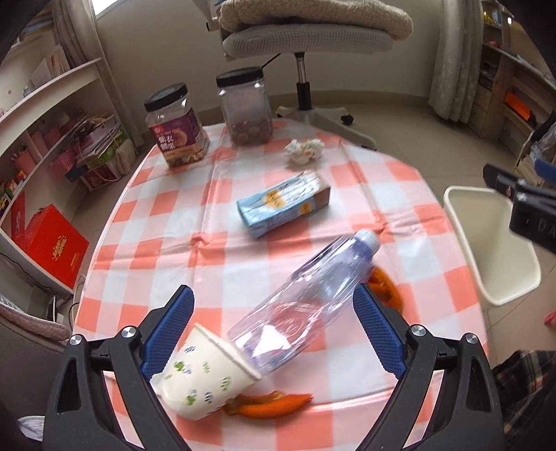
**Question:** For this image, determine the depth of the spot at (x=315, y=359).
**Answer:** Depth: 7.1 inches.

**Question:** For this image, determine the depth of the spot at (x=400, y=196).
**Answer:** Depth: 11.3 inches.

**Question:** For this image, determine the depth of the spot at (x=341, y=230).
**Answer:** Depth: 10.5 inches.

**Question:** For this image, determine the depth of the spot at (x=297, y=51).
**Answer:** Depth: 14.4 inches.

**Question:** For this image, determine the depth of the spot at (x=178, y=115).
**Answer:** Depth: 13.1 inches.

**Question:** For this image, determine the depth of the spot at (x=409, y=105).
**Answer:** Depth: 41.9 inches.

